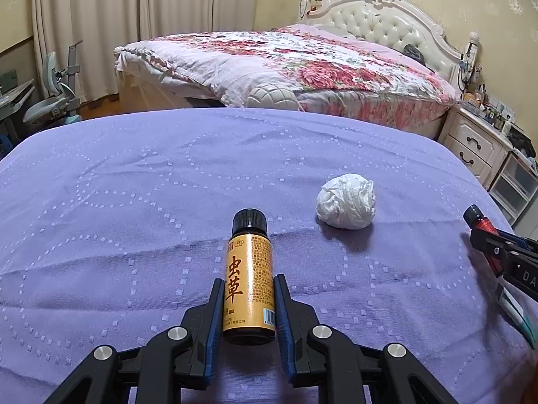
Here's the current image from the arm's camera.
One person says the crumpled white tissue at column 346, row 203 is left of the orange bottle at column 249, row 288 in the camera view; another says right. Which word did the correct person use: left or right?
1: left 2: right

2

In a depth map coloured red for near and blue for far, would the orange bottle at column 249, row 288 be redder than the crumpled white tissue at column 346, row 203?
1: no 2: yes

2

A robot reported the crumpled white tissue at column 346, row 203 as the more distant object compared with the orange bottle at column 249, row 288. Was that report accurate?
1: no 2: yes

2

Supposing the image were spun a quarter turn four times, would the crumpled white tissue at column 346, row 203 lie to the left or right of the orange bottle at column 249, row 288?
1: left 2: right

2

